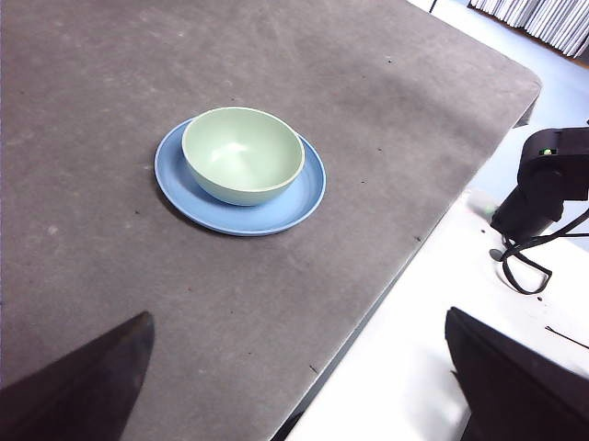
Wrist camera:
Along the viewing direction, how far away is point (x=411, y=377)?
40.6 cm
Looking at this photo, would you say the bowl at (x=242, y=154) is nearer to the camera than point (x=205, y=344)? True or false?
false
Work out how far point (x=169, y=400) is from the bowl at (x=242, y=154).
29.7 cm
whats closer to the camera point (x=41, y=265) or point (x=297, y=148)
point (x=41, y=265)
From point (x=297, y=148), how far is point (x=471, y=362)?
41.3 cm
